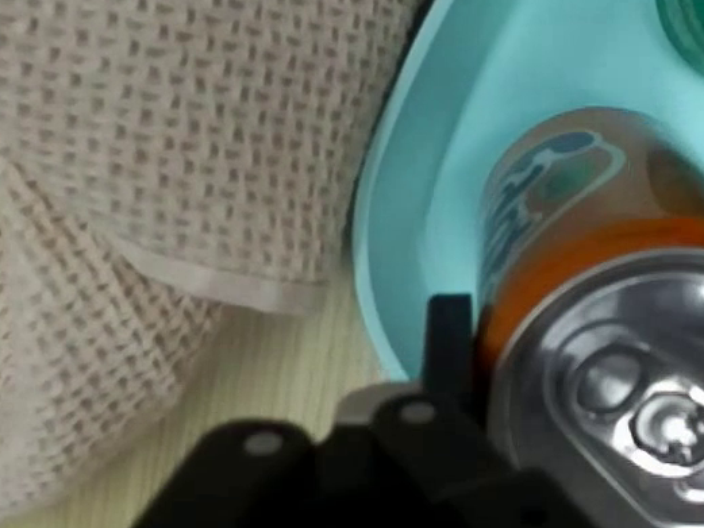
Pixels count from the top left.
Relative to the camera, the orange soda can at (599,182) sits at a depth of 164 millimetres.
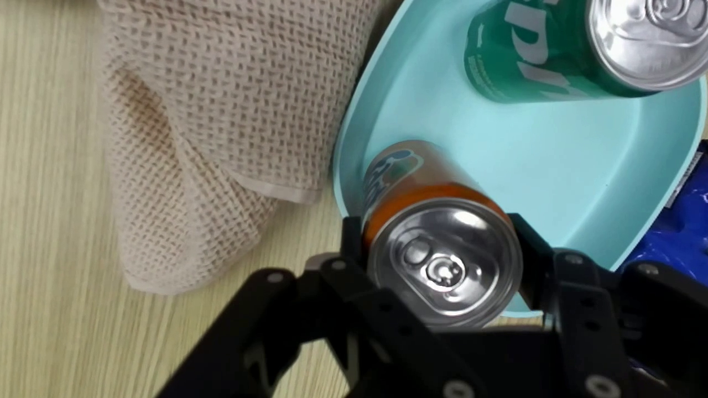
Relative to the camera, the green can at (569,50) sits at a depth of 134 millimetres.
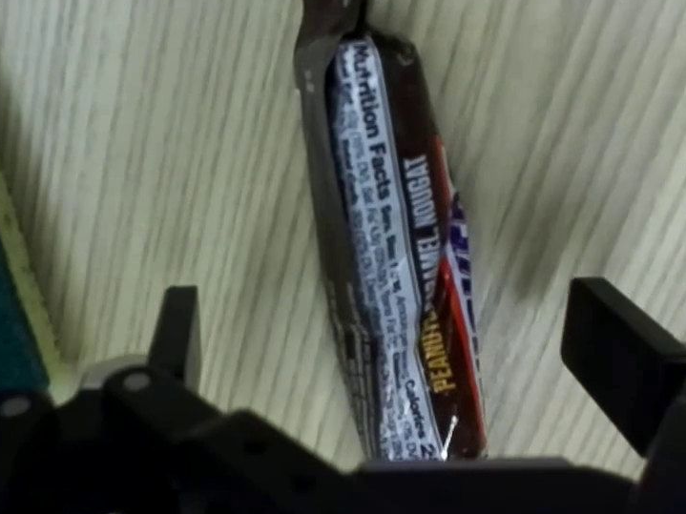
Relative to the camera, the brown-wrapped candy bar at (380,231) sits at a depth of 153 millimetres.
